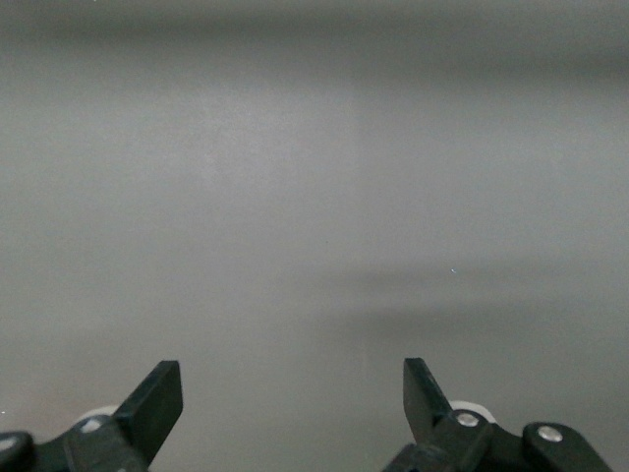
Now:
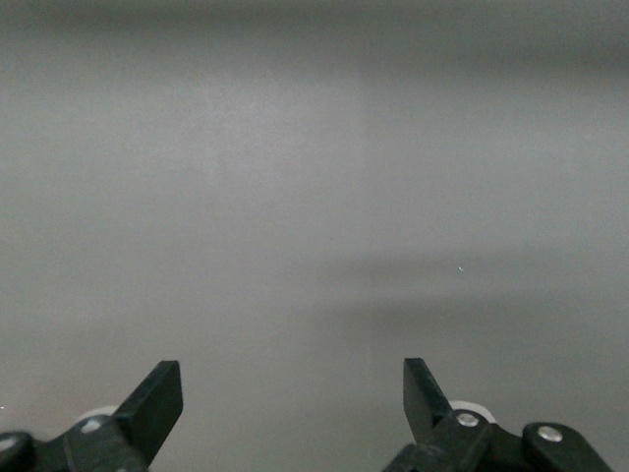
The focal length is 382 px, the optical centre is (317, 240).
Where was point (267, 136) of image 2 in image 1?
[264, 143]
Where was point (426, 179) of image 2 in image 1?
[419, 184]
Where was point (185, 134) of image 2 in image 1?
[183, 142]
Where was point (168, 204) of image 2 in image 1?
[167, 210]
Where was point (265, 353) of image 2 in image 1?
[263, 356]
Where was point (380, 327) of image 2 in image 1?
[376, 330]
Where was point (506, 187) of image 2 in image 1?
[497, 191]
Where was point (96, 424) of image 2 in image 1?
on the gripper
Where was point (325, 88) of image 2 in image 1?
[320, 97]
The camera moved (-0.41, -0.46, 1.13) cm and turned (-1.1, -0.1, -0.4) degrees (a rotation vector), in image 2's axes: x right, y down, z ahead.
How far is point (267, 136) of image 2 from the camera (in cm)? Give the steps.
Same point in image 1: (264, 143)
Lens distortion: small
Corrected for the turn = (264, 143) rotated by (1.1, 0.1, 0.4) degrees = (265, 135)
Parallax in x = 265 − 267 = -2 px, too small to triangulate
Estimated depth ≈ 52.2 cm
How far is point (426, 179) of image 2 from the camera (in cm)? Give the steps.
Same point in image 1: (419, 184)
Lens distortion: small
Corrected for the turn = (419, 184) rotated by (1.1, 0.1, 0.4) degrees = (420, 177)
Parallax in x = 420 − 426 = -6 px, too small to triangulate
Estimated depth ≈ 53.1 cm
